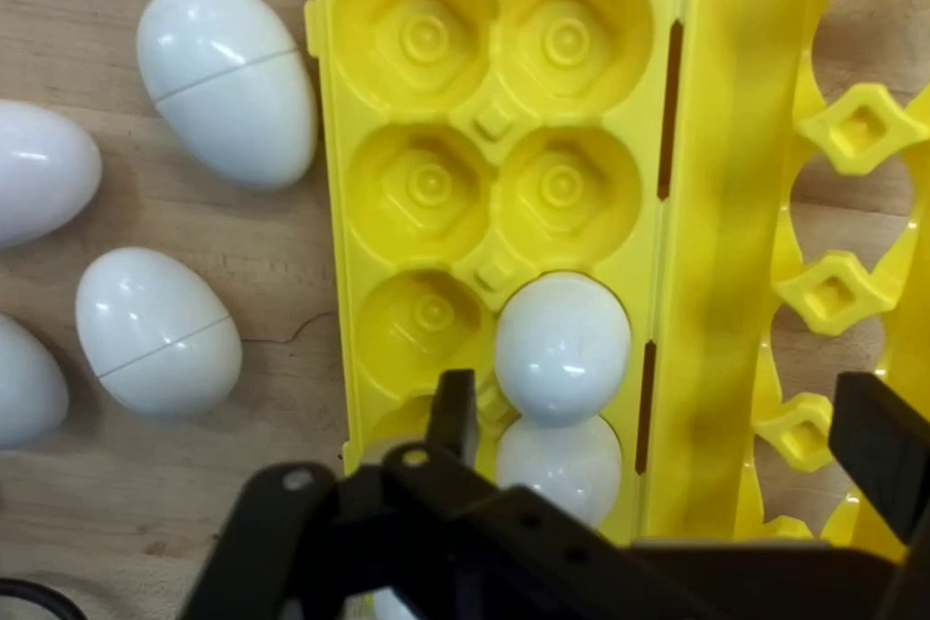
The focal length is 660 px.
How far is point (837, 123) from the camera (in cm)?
18.1
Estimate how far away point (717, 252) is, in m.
0.240
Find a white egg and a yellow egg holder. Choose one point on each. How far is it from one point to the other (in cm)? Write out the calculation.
White egg: pixel (561, 329), depth ≈ 20.2 cm
Yellow egg holder: pixel (493, 98), depth ≈ 19.8 cm
Gap in the image plane ≈ 7.2 cm
Depth gap = 20.2 − 19.8 = 0.4 cm
Distance = √(gap in the image plane² + depth gap²) = √(7.2² + 0.4²) = 7.2 cm
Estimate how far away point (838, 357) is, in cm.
26.1
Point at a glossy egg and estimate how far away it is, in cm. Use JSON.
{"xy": [6, 381], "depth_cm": 22.7}
